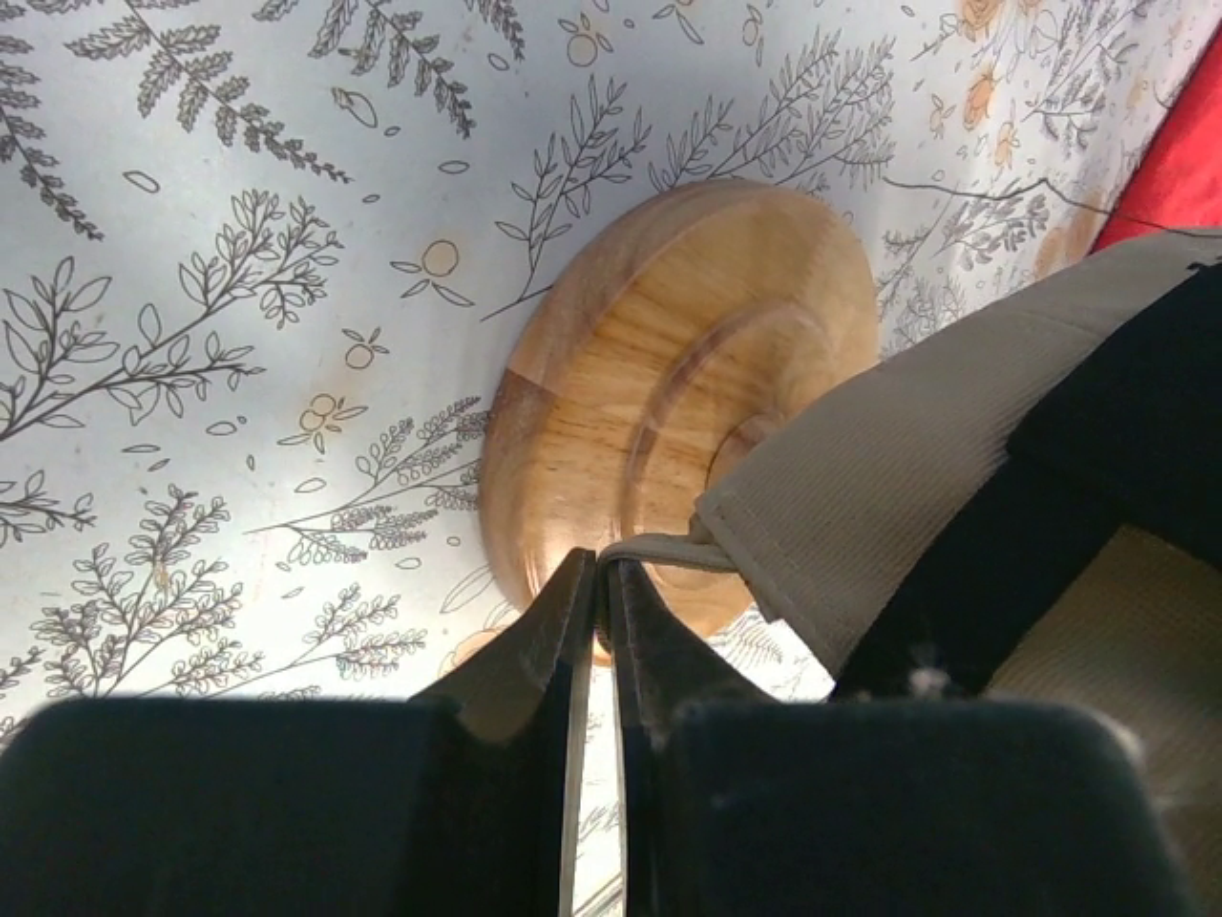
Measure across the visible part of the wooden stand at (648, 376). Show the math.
Physical span ≈ 13.6 cm
Endpoints: (481, 527), (831, 213)
Span in the image = √((831 − 481)² + (527 − 213)²) = 470 px
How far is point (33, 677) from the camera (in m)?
0.141
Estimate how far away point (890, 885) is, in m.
0.029
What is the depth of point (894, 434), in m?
0.144
